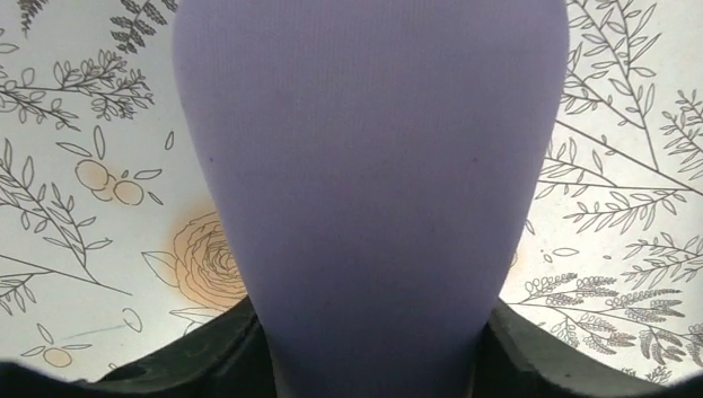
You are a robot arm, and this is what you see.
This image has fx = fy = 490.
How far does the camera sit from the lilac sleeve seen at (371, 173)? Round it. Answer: around 8 centimeters
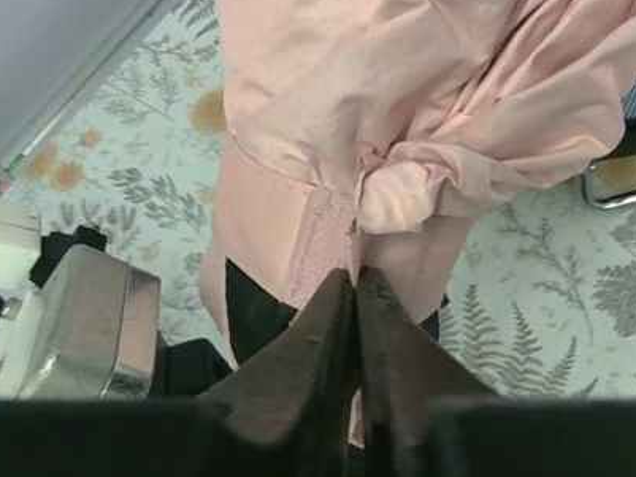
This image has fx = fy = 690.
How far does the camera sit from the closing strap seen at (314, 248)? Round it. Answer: around 15 centimeters
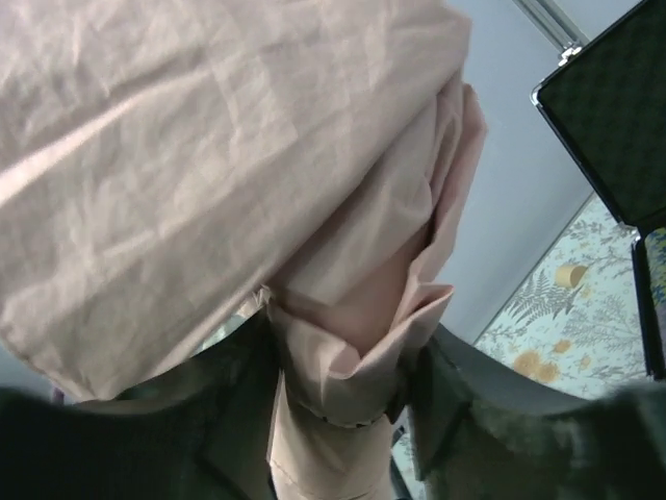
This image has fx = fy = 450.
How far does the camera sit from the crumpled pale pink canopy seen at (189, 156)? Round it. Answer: around 10 centimeters
